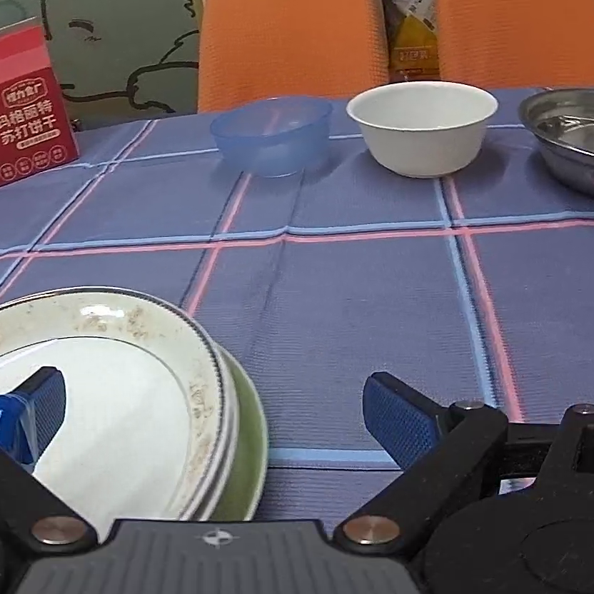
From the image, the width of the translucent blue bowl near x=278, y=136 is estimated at 8.7 cm.
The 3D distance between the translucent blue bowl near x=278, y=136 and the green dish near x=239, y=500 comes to 28.0 cm.
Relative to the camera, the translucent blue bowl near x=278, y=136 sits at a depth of 38.5 cm.
